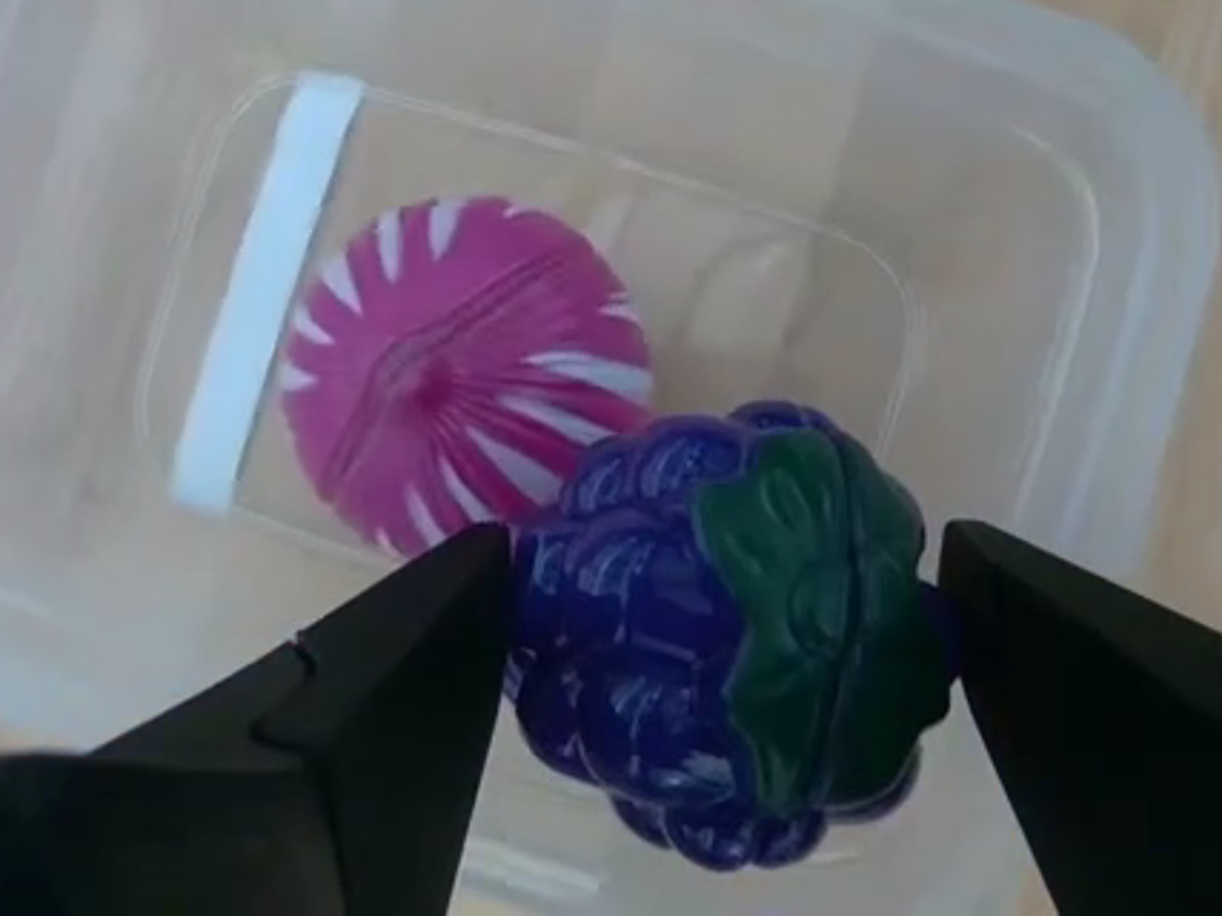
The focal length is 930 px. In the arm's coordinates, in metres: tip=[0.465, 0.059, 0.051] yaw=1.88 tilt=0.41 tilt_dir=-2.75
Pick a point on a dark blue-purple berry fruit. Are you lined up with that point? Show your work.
Dark blue-purple berry fruit: at (739, 631)
Where the gripper would land: (737, 570)
Error right in the picture: about -0.001 m
Error up in the picture: about -0.003 m
Picture right, in the arm's axes = (cos(yaw), sin(yaw)) = (cos(1.88), sin(1.88)) = (-0.304, 0.953)
Picture up, in the arm's axes = (-sin(yaw), cos(yaw)) = (-0.953, -0.304)
Move = error right * picture right + error up * picture up = -0.001 * (-0.304, 0.953) + (-0.003) * (-0.953, -0.304) = (0.003, 0.000) m
New position = tip + move = (0.465, 0.059) + (0.003, 0.000) = (0.468, 0.059) m
Length of the move = sqrt(0.003^2 + 0.000^2) = 0.003 m
Lined up (within 0.02 m)? 0.003 < 0.02, so yes
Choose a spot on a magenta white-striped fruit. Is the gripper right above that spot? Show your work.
Magenta white-striped fruit: at (459, 373)
Where the gripper would land: (737, 570)
Error right in the picture: about -0.037 m
Error up in the picture: about 0.025 m
Picture right, in the arm's axes = (cos(yaw), sin(yaw)) = (cos(1.88), sin(1.88)) = (-0.304, 0.953)
Picture up, in the arm's axes = (-sin(yaw), cos(yaw)) = (-0.953, -0.304)
Move = error right * picture right + error up * picture up = -0.037 * (-0.304, 0.953) + 0.025 * (-0.953, -0.304) = (-0.013, -0.043) m
New position = tip + move = (0.465, 0.059) + (-0.013, -0.043) = (0.452, 0.016) m
Length of the move = sqrt((-0.013)^2 + (-0.043)^2) = 0.045 m
Lined up (within 0.02 m)? 0.045 >= 0.02, so no
